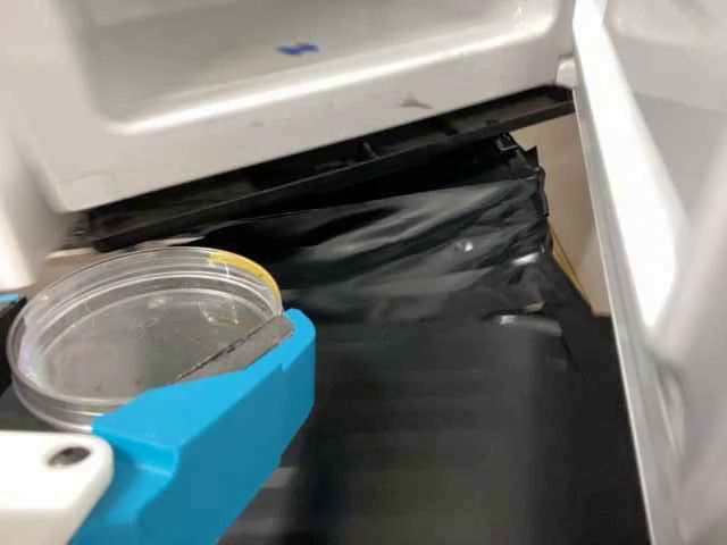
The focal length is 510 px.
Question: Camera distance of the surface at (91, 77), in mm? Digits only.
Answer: 221

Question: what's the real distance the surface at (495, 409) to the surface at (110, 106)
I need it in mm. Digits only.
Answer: 222

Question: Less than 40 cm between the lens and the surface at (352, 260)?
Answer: yes

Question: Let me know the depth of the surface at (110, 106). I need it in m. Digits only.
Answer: 0.24

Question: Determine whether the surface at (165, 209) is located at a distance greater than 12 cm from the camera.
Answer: yes

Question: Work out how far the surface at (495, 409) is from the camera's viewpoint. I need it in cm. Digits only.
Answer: 22

